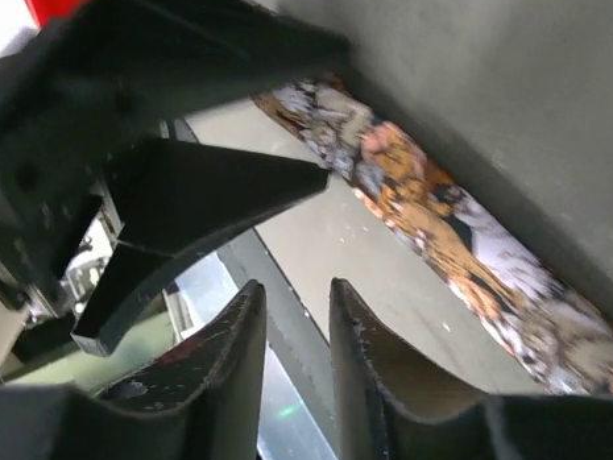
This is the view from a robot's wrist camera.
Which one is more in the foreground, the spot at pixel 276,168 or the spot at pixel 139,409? The spot at pixel 139,409.
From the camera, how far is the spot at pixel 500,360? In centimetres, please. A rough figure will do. About 18 cm.
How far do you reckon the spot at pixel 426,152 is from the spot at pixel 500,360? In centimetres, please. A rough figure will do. About 8 cm.
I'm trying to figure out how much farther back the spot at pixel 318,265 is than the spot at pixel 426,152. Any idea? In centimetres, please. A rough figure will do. About 13 cm.
